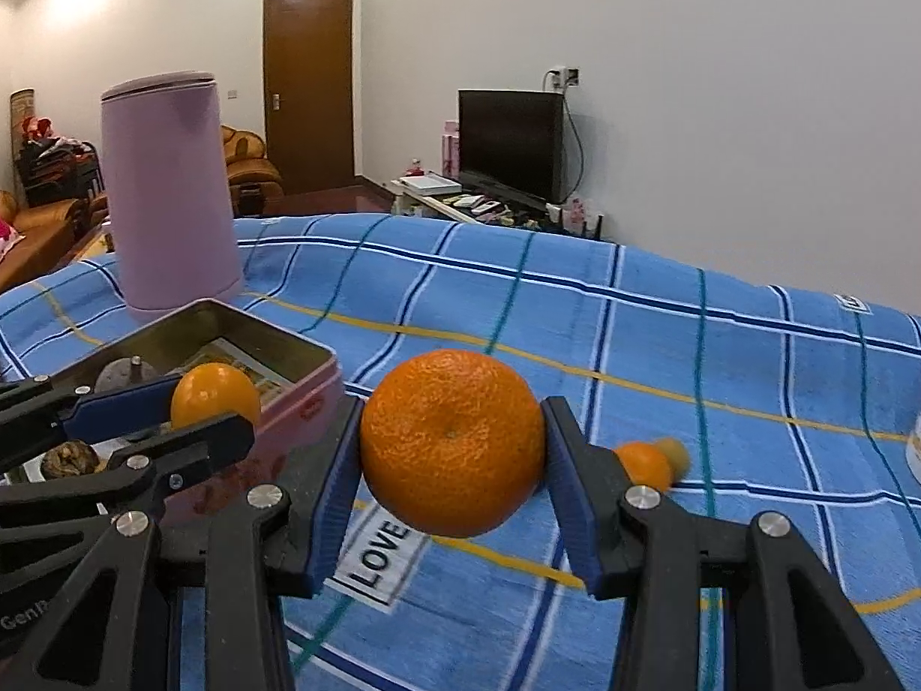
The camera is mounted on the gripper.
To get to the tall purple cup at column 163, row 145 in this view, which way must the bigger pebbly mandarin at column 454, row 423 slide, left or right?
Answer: left
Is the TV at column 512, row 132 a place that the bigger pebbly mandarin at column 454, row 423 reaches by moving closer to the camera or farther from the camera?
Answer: farther
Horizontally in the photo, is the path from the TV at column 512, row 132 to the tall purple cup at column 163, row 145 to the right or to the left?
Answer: left
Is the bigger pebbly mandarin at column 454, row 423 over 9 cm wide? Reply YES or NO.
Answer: NO
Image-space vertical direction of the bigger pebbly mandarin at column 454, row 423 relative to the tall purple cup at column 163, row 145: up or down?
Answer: down
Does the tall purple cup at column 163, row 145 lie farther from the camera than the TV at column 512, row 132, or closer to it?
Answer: closer
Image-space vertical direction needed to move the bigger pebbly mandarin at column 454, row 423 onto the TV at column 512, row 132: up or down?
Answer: up
